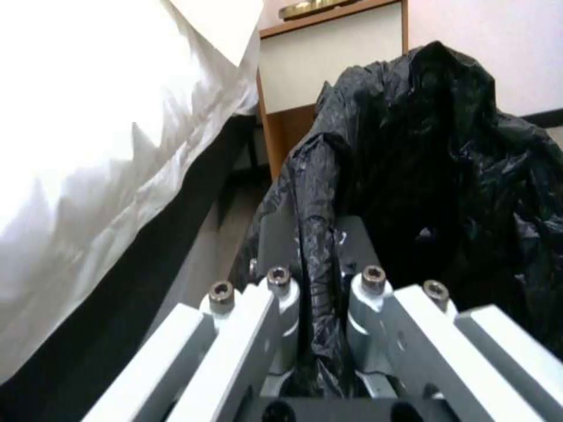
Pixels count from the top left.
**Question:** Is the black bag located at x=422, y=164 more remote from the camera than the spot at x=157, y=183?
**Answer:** No.

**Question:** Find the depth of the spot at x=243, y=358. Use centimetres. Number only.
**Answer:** 6.8

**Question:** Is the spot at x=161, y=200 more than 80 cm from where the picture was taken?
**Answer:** No.

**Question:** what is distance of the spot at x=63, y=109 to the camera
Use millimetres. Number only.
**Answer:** 226

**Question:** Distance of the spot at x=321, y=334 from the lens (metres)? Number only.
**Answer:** 0.095

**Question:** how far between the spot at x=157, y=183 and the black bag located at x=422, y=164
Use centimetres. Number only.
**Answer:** 29.9

